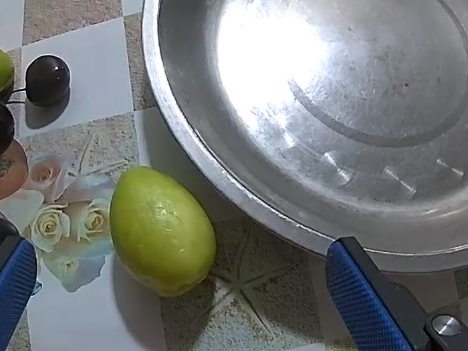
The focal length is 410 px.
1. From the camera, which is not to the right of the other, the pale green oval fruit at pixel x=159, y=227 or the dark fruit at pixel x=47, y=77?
the dark fruit
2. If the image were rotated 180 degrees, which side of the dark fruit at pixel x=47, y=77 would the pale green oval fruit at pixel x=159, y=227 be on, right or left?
left
